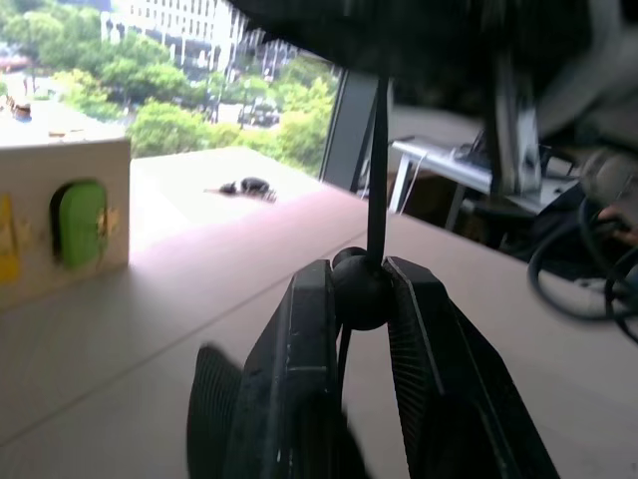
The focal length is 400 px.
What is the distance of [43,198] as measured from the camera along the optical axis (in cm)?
27.6

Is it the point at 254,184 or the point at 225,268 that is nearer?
the point at 225,268

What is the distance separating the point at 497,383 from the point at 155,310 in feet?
1.027

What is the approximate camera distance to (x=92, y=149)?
0.962 ft

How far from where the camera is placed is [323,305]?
7.6 centimetres

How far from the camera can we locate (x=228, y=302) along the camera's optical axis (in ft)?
1.184

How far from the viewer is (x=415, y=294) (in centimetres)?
7.7

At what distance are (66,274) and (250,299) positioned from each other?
0.153 m

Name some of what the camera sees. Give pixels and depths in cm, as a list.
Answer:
- small round toggle (359,292): 9.1 cm

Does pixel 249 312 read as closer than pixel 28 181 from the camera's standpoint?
No

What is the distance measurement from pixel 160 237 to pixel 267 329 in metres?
0.386

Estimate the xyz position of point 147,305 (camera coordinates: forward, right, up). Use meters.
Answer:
(0.330, -0.145, -0.052)

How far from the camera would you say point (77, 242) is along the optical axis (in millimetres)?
306

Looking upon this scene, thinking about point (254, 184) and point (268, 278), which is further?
point (254, 184)

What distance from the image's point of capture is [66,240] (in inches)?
11.71

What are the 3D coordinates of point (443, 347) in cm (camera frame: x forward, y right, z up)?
(6.6, 2.1, -1.7)

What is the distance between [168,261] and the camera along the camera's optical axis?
0.390 meters
